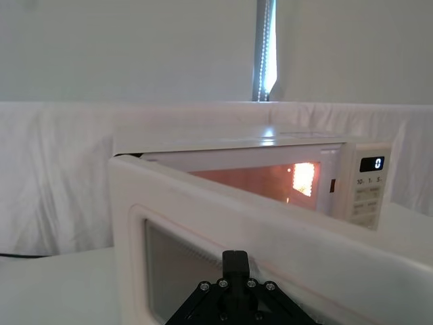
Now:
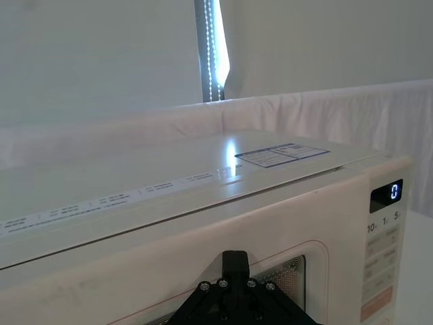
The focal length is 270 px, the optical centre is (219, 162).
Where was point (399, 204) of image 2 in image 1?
[381, 172]
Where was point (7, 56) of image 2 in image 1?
[122, 55]
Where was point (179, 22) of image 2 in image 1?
[242, 39]
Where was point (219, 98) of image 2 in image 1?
[265, 100]
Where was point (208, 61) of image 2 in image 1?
[261, 71]
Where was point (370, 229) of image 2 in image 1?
[359, 182]
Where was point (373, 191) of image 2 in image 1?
[362, 158]
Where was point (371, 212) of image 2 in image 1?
[360, 171]
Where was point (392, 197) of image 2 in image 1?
[376, 166]
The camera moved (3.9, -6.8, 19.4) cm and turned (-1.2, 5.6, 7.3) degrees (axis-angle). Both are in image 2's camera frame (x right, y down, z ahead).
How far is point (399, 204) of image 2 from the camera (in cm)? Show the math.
In image 1: (381, 172)
Lens distortion: small
Corrected for the turn = (381, 172) rotated by (1.2, -5.6, -7.3) degrees = (347, 148)
Disparity in y = 148 - 204 = -56 px
Pixels from centre = 148 - 162 = -14 px
Depth = (focal length * move down - pixels from centre * move ahead) / disparity = (270 * (-6.8) - (-14) * 19.4) / (-56) = (-1836 - (-271.6)) / (-56) = -1564.4 / (-56) = 27.9 cm
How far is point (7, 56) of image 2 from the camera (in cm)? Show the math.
In image 1: (122, 55)
Lens distortion: small
Corrected for the turn = (122, 55) rotated by (1.2, -5.6, -7.3) degrees = (76, 59)
Disparity in x = 76 - 7 = 69 px
Pixels from centre = 76 - 219 = -143 px
Depth = (focal length * move right - pixels from centre * move ahead) / disparity = (270 * 3.9 - (-143) * 19.4) / 69 = (1053 - (-2774.2)) / 69 = 3827.2 / 69 = 55.5 cm
